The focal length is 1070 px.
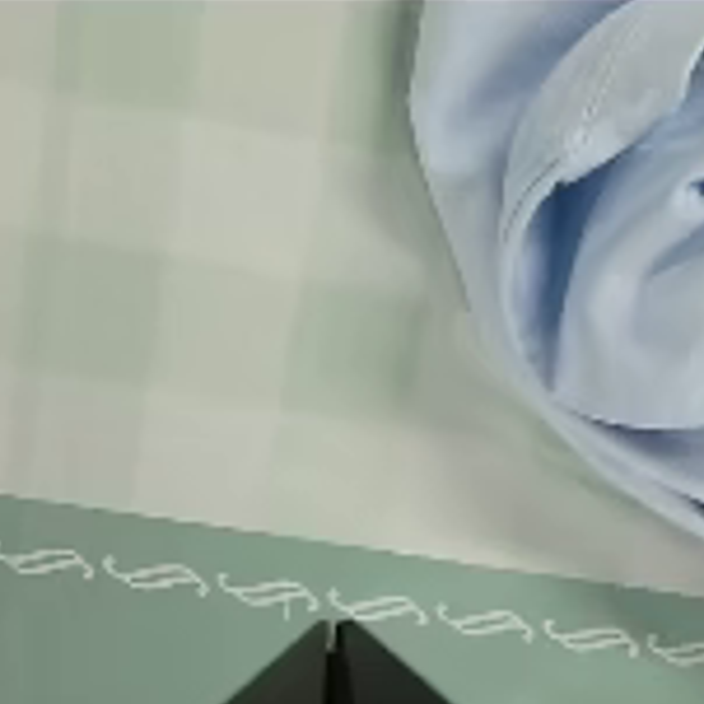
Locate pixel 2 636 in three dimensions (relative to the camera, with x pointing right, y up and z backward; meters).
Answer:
(-0.113, -0.092, -0.336)

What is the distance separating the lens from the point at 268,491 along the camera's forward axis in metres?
0.339

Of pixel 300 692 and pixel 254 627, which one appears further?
pixel 254 627

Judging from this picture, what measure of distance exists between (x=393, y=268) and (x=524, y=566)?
10.8cm

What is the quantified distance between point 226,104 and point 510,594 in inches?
7.09

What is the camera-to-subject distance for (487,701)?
355 millimetres

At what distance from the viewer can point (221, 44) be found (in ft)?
1.051

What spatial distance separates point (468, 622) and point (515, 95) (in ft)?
0.550

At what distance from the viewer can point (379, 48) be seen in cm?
32.5

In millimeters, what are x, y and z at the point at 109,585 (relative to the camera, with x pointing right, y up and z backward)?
(-78, -75, -337)

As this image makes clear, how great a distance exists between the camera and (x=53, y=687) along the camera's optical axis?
34.0 centimetres

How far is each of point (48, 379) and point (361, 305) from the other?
0.325 feet

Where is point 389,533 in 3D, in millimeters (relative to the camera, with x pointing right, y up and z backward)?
(12, -59, -345)

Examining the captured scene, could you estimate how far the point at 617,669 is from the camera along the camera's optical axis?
0.358m

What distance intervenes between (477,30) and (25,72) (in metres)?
0.132

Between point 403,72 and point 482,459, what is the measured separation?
0.400 ft

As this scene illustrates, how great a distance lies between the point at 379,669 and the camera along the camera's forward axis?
0.165 metres

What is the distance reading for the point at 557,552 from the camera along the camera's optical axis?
0.351 m

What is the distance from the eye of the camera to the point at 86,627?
13.32 inches

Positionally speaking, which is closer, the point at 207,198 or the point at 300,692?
the point at 300,692
